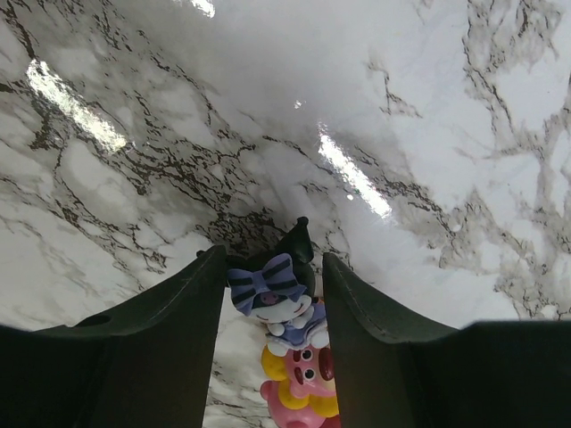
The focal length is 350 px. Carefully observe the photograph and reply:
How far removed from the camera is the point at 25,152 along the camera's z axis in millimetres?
137

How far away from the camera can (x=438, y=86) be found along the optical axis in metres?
0.149

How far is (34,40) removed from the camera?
0.121 m

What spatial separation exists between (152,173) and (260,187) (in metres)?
0.047

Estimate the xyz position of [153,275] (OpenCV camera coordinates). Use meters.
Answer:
(-0.066, 0.028, 0.170)

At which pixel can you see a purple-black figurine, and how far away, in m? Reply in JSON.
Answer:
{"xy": [272, 290], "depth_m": 0.142}

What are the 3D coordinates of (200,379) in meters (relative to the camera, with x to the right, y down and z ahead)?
(-0.027, 0.050, 0.107)

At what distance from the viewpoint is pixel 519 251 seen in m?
0.198

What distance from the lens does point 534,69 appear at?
0.151 m

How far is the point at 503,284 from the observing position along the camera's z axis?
20.8cm

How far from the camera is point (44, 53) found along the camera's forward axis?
123mm

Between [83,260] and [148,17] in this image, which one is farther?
[83,260]

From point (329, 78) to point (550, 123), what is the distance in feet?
0.364

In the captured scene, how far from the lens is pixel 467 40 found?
142 millimetres

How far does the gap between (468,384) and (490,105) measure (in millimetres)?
155

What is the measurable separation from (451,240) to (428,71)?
8.9 centimetres

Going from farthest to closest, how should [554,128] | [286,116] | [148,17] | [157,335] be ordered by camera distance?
[554,128] > [286,116] > [148,17] > [157,335]

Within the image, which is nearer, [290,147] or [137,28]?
[137,28]
